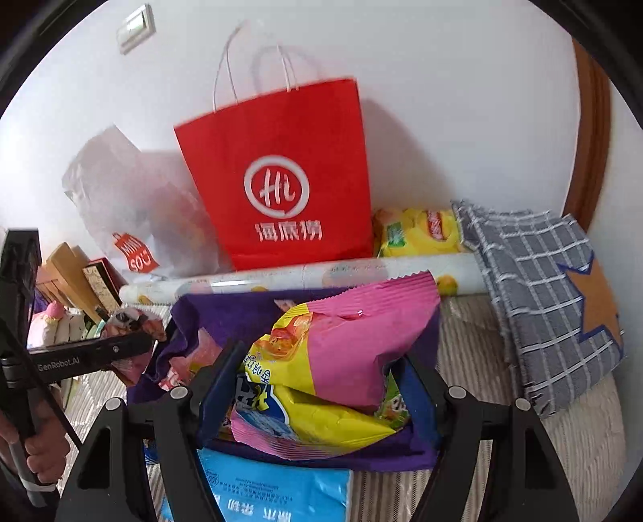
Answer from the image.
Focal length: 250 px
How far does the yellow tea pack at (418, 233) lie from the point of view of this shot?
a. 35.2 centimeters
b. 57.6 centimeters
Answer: a.
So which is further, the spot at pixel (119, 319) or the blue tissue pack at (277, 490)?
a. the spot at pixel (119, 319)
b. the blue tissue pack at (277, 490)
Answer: a.
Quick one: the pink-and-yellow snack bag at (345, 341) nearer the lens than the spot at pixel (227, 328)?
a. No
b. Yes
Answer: b.
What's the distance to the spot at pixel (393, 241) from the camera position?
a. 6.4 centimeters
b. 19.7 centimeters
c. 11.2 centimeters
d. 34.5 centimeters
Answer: d.
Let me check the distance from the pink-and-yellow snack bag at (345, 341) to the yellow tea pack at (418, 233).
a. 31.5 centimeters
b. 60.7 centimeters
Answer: a.
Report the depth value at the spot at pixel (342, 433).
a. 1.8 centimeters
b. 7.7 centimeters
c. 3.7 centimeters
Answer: b.
